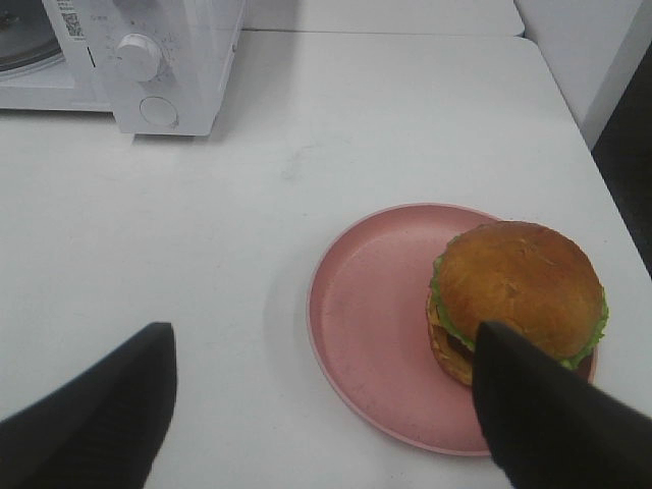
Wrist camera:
lateral move to align with the round button at pixel (x=159, y=112) = left 15.4 cm
lateral move to align with the burger = right 11.4 cm
lateral move to align with the pink plate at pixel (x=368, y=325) = right 3.6 cm
the pink plate camera distance = 38.2 cm
end effector advance needed to reach the round button at pixel (x=159, y=112) = 40.5 cm
